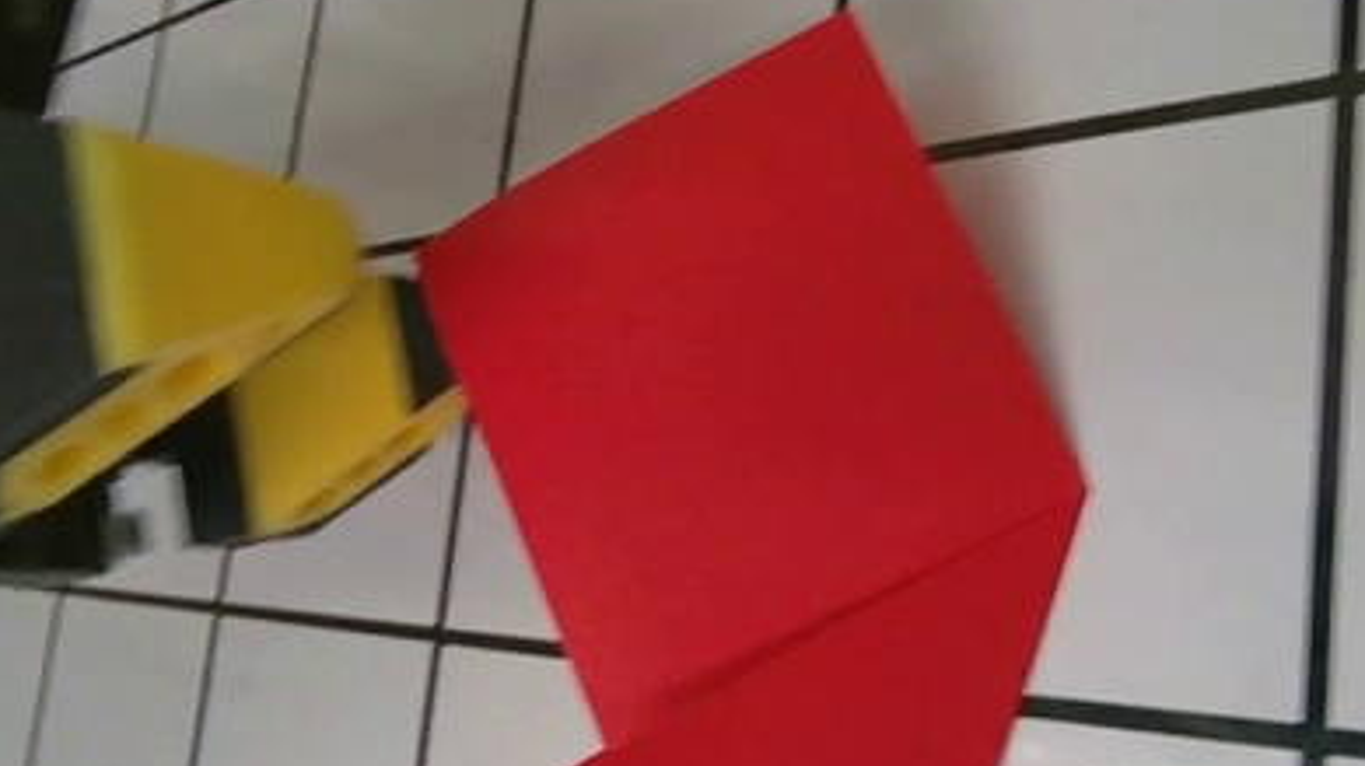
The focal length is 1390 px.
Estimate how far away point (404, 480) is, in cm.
34.8
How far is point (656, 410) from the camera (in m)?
0.249
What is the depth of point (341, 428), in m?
0.270
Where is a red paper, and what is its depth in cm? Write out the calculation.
Location: (789, 466)
Edge pixels: (609, 744), (1079, 510)
Size in pixels = sqrt((1079 - 609)^2 + (744 - 510)^2) = 525 px
True size ≈ 9.2 cm
Distance from the camera = focal length * true size / size in pixels = 1390 * 9.2 / 525 = 24.4 cm
